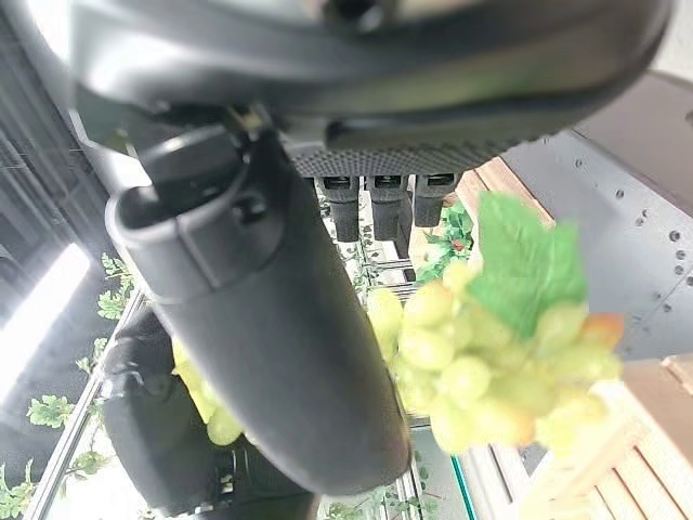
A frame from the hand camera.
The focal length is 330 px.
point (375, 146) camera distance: 6.3 cm
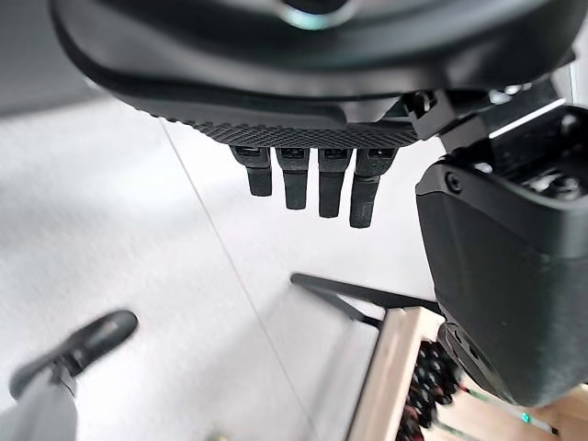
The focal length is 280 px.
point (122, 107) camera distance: 50.7 cm
